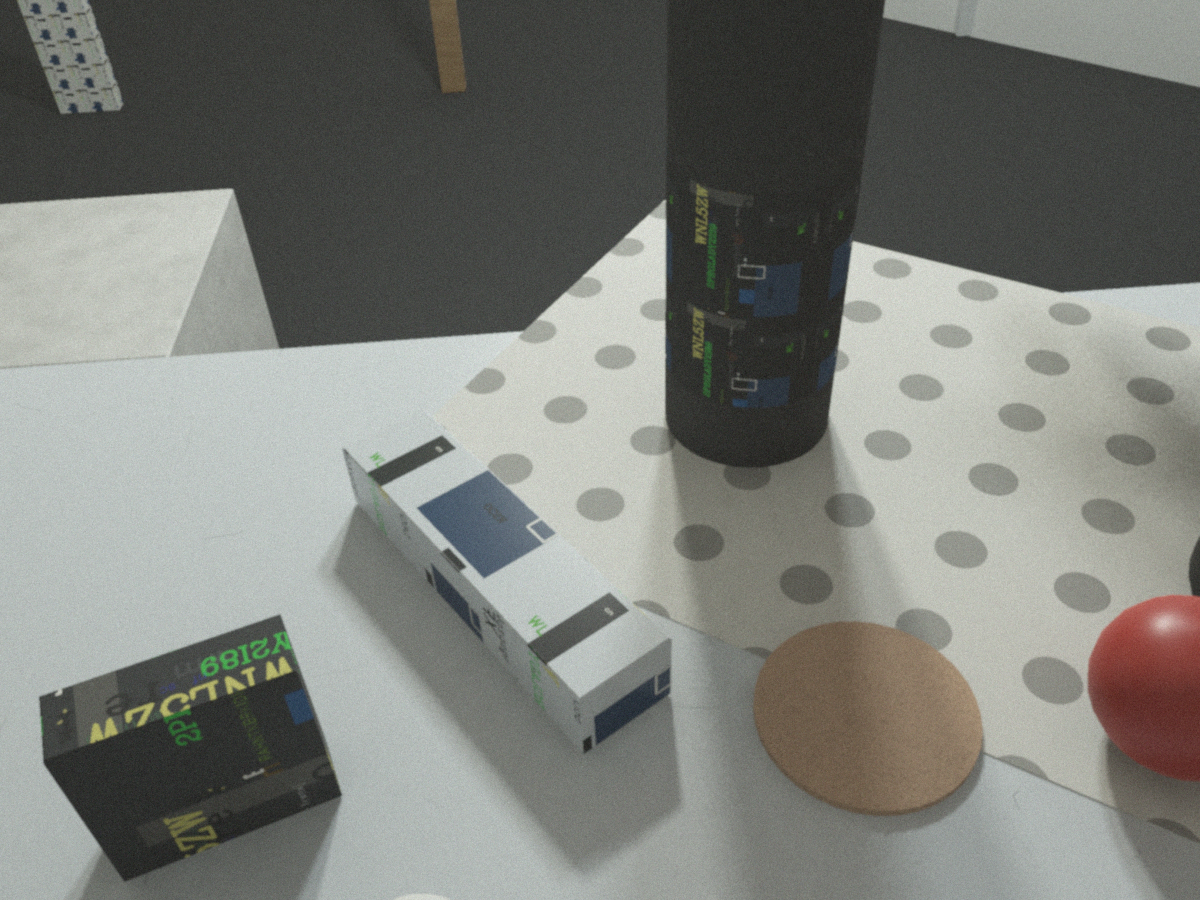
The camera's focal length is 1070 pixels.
Answer this for the image: the point at <123, 465> closer to the camera than the box at <512, 579>? True or false?
False.
Answer this for the image: the point at <904, 38> closer to the camera than the coaster at <867, 718>? True or false?
False.
Answer this for the image: the point at <1149, 710> closer to the camera than the point at <340, 583>? True or false?
True.
Answer this for the image: the point at <1051, 224> closer to the camera than the point at <157, 830>? True or false?
False.
